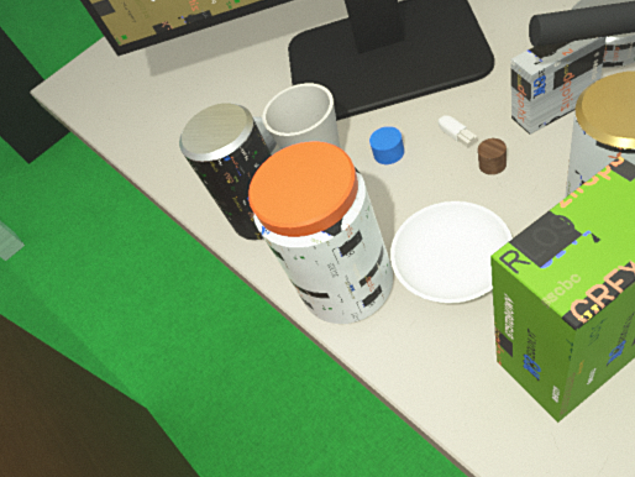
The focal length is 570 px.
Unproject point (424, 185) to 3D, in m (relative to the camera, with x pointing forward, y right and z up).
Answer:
(0.534, 0.101, 0.049)

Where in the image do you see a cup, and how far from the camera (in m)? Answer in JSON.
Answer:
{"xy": [302, 115], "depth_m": 0.567}

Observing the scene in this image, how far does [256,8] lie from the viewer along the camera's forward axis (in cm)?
59.2

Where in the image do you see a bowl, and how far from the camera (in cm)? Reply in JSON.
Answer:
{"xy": [449, 251], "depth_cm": 48.2}

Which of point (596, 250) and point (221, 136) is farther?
point (221, 136)

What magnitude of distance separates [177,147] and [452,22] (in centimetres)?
34.6

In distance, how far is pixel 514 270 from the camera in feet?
0.973

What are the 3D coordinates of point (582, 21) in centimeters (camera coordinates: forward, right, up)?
(40.4, 18.9, 15.5)

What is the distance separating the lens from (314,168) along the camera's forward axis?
389 millimetres

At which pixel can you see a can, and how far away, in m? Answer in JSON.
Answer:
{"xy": [226, 160], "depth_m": 0.460}

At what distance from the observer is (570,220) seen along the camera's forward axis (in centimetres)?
30.4

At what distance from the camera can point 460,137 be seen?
54.3cm

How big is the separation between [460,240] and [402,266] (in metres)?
0.057

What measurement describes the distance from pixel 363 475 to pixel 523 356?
2.891ft

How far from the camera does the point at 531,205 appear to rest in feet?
1.606

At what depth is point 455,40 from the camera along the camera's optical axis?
2.053ft

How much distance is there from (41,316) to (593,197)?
1.646m

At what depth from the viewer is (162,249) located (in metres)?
1.659
